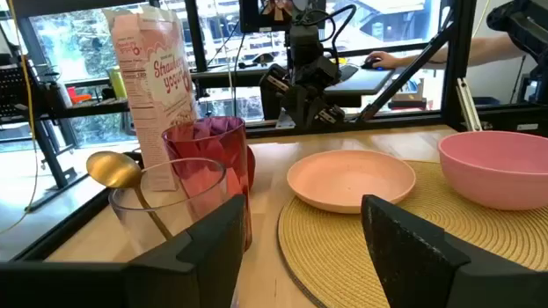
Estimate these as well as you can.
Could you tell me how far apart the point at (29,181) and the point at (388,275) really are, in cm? It's about 384.3 cm.
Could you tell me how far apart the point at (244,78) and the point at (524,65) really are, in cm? It's about 338.8 cm.
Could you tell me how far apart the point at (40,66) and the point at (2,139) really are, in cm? It's about 209.9 cm.
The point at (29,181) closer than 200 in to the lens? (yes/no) yes
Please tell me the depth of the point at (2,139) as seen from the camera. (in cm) Close to 334.2 cm.
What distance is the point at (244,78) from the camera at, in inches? Depth: 43.1 in.
